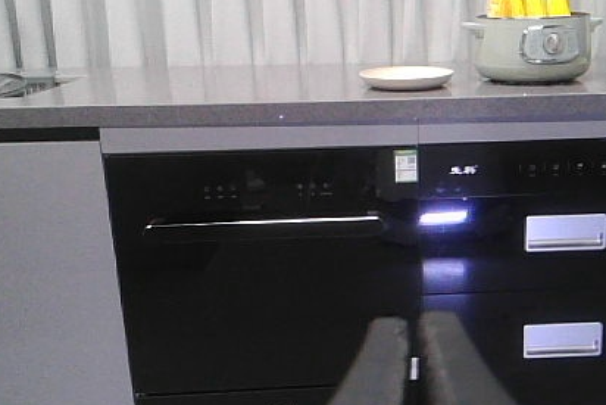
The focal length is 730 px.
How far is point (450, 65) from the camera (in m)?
1.886
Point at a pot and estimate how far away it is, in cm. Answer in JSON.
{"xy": [547, 49], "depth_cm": 143.1}
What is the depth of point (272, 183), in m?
1.391
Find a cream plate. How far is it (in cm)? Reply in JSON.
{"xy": [422, 72], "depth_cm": 157.5}
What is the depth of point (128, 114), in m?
1.338
